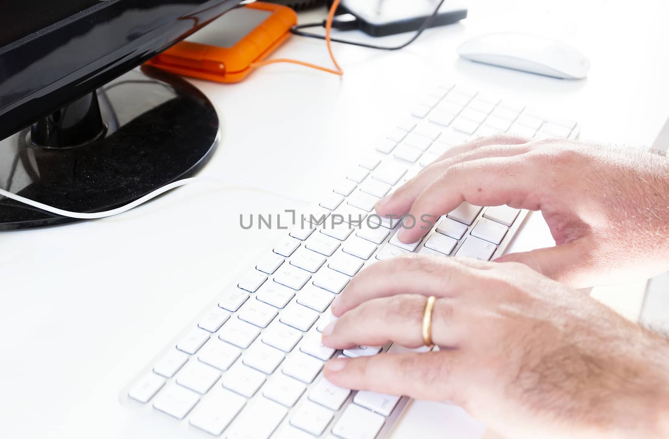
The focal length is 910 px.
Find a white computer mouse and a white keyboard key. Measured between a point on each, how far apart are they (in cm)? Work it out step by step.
White computer mouse: at (527, 54), depth ≈ 69.4 cm
White keyboard key: at (176, 401), depth ≈ 40.2 cm
Difference across the image ≈ 29.9 cm
Depth difference = 69.4 − 40.2 = 29.2 cm
Straight-line distance = √(difference across the image² + depth difference²) = √(29.9² + 29.2²) = 41.8 cm
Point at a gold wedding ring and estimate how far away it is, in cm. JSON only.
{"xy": [428, 322], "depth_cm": 41.7}
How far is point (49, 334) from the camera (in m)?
0.445
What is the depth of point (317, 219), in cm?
50.0
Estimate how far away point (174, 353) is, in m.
0.418
